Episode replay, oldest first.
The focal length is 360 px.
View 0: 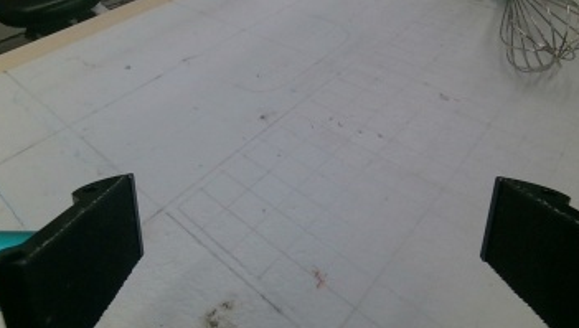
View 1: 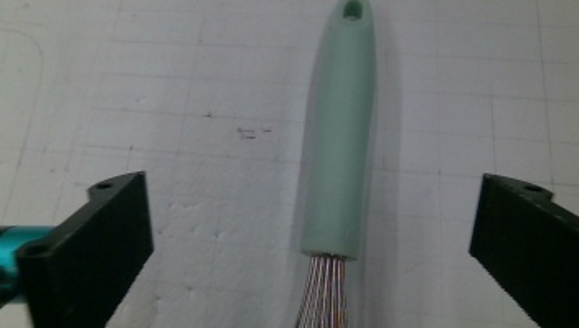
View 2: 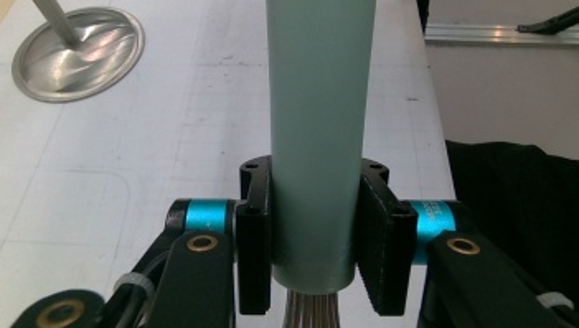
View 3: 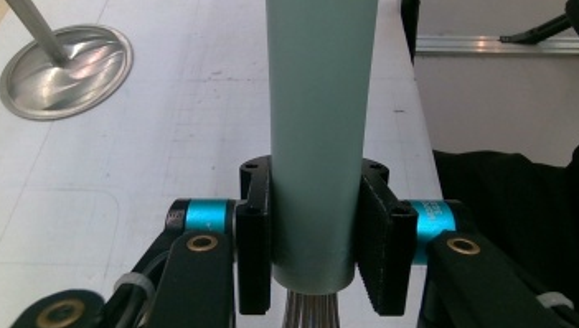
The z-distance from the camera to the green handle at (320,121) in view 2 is 7.9 cm.
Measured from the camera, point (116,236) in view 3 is 29.3 cm away.
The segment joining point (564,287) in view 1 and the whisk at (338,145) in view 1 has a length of 8.7 cm.
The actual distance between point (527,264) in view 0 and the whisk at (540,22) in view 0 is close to 39.5 cm.
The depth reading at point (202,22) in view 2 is 41.7 cm.
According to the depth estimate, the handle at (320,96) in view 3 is 7.7 cm from the camera.
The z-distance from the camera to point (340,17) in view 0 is 39.8 cm.
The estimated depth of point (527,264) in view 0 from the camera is 8.6 cm.
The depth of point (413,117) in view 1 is 16.8 cm.
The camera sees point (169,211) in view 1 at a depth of 16.1 cm.
